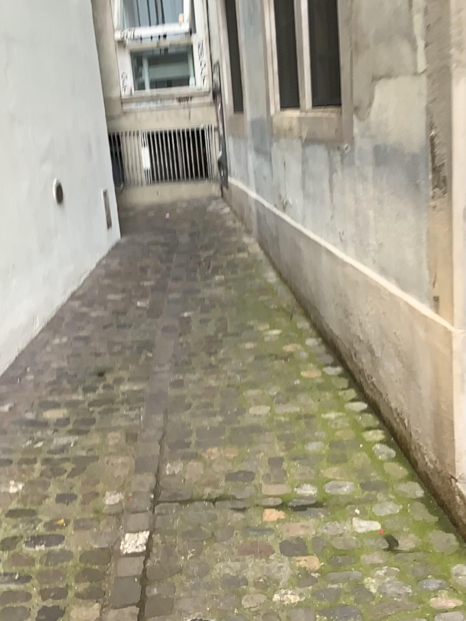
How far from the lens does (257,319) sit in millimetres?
3882

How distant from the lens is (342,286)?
311cm

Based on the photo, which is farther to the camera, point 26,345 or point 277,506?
point 26,345

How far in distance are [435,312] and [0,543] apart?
1543 millimetres

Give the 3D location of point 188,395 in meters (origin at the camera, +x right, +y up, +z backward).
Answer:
(-0.20, -0.37, -3.11)

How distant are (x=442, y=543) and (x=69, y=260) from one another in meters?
3.18

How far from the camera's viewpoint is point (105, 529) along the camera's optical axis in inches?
89.7

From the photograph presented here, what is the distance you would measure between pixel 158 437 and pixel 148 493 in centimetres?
37

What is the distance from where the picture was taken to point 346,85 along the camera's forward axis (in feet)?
9.21

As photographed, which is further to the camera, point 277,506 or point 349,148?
point 349,148

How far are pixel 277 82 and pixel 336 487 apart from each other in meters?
2.71

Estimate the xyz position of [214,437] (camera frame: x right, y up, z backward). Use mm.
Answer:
(-72, -496, -2767)

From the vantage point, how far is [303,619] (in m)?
1.90

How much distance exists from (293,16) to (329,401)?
7.12ft

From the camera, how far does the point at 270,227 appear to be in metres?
4.76

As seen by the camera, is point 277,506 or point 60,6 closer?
point 277,506

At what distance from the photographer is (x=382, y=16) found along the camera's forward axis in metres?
2.26

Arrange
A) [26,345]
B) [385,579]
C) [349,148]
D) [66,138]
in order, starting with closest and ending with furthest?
[385,579] < [349,148] < [26,345] < [66,138]

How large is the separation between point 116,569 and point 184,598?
0.25m

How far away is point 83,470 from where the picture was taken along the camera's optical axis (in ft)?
8.52

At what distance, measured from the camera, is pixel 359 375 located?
3089 mm

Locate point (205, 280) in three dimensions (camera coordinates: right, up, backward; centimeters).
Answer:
(-18, 20, -456)

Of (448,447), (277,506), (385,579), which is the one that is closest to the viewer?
(385,579)
